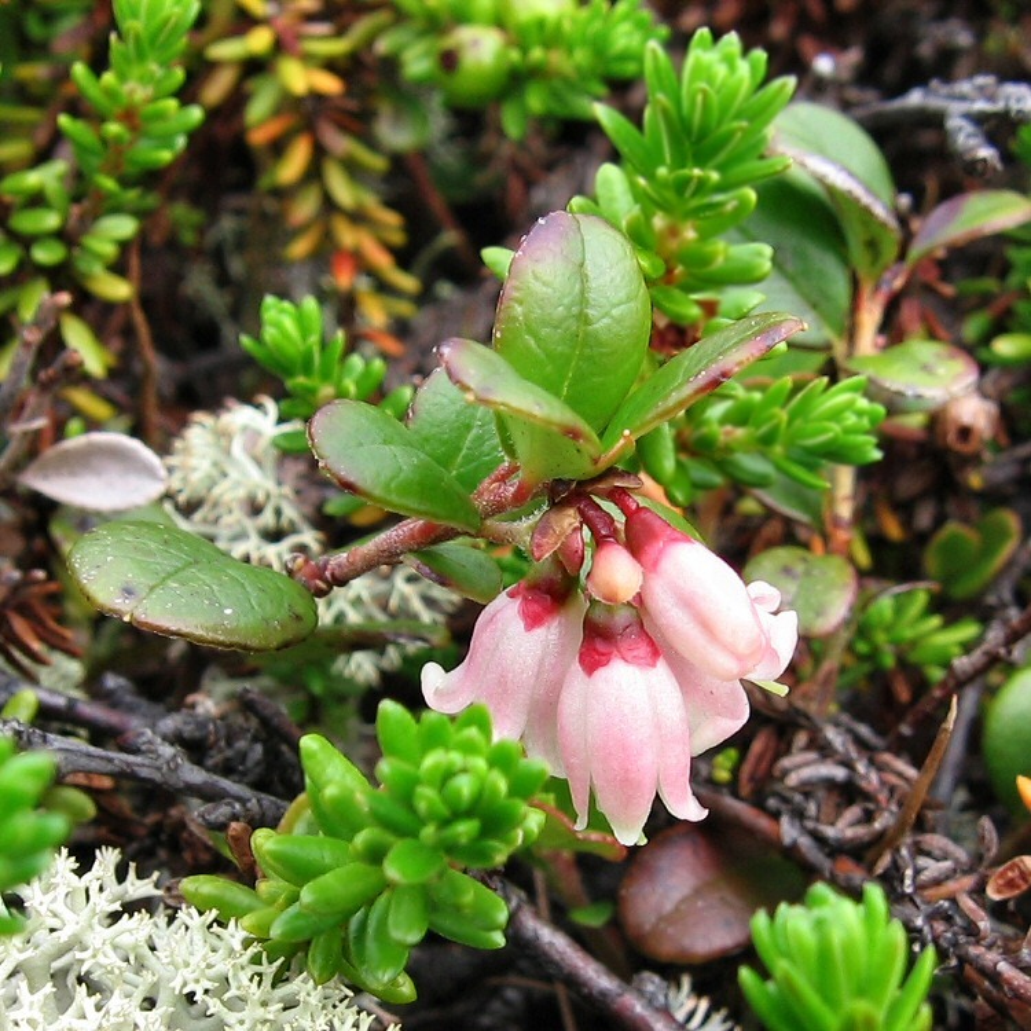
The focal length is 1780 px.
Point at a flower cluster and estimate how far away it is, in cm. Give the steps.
Position in the image: (623, 661)
Edge pixels: (441, 711), (777, 593)
Size in pixels = √((777 - 441)² + (711 - 593)²) = 356 px
True size ≈ 1.1 cm
Distance = focal length · true size / size in pixels = 1780 · 1.1 / 356 = 5.5 cm
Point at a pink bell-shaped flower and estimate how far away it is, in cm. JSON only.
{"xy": [624, 725], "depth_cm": 5.2}
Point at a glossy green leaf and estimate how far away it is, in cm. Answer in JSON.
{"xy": [189, 589], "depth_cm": 5.6}
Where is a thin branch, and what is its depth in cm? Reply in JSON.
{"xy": [406, 538], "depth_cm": 5.9}
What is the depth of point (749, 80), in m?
0.066
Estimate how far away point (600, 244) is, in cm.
5.5
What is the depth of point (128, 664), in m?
0.073
